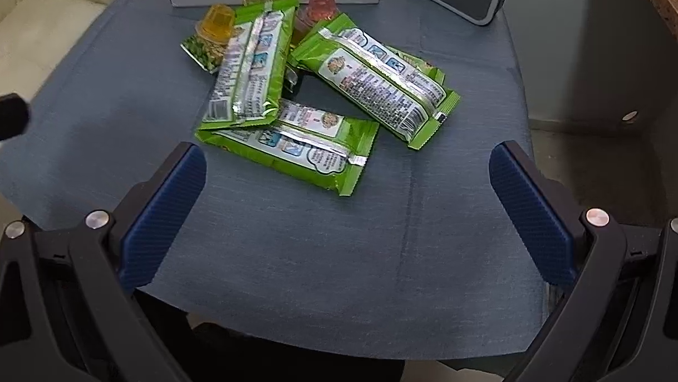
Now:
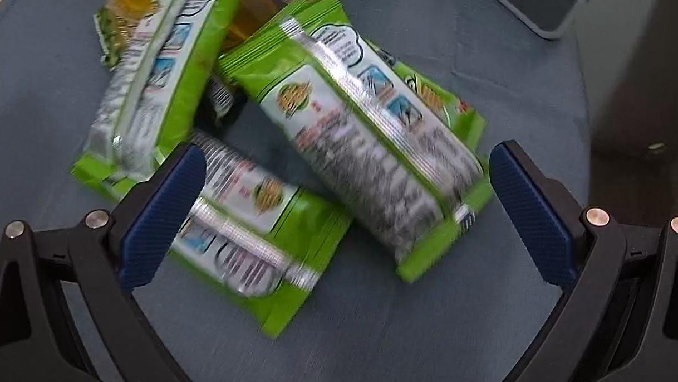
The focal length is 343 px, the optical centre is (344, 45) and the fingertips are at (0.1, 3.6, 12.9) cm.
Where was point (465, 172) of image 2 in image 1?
[435, 92]
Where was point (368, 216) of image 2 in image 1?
[386, 117]
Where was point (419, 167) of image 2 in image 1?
[408, 89]
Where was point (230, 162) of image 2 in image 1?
[304, 107]
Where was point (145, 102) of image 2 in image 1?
[253, 77]
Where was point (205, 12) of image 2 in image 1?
[278, 27]
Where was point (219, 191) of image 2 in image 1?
[301, 122]
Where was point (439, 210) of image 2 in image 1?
[424, 111]
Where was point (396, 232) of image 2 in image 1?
[403, 123]
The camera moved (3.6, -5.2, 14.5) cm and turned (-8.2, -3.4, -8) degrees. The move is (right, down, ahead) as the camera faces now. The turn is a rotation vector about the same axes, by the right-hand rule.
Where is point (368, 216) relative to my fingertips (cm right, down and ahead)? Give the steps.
In image 1: (386, 117)
Lens distortion: too large to triangulate
Estimated depth ~ 14.2 cm
Right of the camera ~ 1.1 cm
Down from the camera ~ 7.7 cm
From the fingertips = (right, down, depth) - fingertips = (1.1, 7.7, 14.2) - (0.1, 3.6, 12.9) = (1.0, 4.1, 1.3) cm
Between the fingers? no
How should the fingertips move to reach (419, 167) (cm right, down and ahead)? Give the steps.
In image 1: (408, 89)
Lens distortion: small
Without the rotation = (408, 89) rotated by (8.2, 3.4, 8) degrees = (425, 50)
Shift in y = 50 - 167 = -117 px
Pixels from centre = 50 - 45 = 5 px
Depth = (focal length * move down - pixels from centre * move ahead) / shift = (343 * (-5.2) - 5 * 14.5) / (-117) = (-1783.6 - 72.5) / (-117) = -1856.1 / (-117) = 15.9 cm
Right of the camera ~ 3.7 cm
Down from the camera ~ 5.9 cm
From the fingertips = (right, down, depth) - fingertips = (3.7, 5.9, 15.9) - (0.1, 3.6, 12.9) = (3.6, 2.3, 3.0) cm
Between the fingers? no
